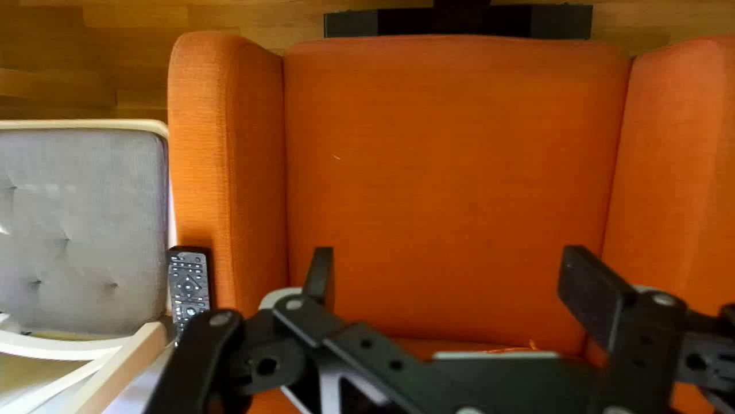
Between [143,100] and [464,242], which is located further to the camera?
[143,100]

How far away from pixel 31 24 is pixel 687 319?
1.574 m

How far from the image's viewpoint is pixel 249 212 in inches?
23.28

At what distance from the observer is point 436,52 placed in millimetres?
684

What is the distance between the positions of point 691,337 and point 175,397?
0.125 meters

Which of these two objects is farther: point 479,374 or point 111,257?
point 111,257

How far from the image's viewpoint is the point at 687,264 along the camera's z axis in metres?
0.527

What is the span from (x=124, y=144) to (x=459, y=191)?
58.9 centimetres

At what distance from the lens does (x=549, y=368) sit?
0.304 ft

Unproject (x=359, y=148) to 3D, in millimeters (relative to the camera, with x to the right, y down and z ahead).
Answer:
(-17, -105, 723)

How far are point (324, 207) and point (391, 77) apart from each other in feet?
0.822

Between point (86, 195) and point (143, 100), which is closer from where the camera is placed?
point (86, 195)

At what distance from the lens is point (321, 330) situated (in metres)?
0.101

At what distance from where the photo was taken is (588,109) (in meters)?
0.681

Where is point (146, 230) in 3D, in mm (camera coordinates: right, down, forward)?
(-404, 40, 762)

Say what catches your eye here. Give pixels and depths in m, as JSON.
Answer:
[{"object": "seat", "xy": [447, 155], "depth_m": 0.715}]

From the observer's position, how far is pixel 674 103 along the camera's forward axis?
0.555 metres

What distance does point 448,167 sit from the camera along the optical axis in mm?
719
